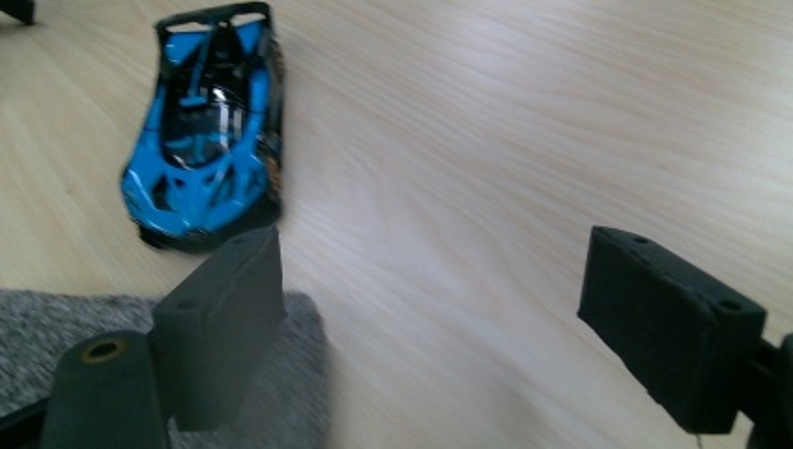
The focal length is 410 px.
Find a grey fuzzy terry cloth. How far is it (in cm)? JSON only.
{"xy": [47, 322], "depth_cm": 16.0}
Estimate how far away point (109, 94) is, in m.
0.254
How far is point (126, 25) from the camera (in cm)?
29.8
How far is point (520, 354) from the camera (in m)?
0.148
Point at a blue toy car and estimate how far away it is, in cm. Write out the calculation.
Location: (202, 173)
Edges: (144, 123), (279, 128)
Apparent size = sqrt((279 - 144)^2 + (128 - 123)^2) = 135 px
True size ≈ 6.4 cm
Depth = focal length * true size / apparent size = 410 * 6.4 / 135 = 19.4 cm
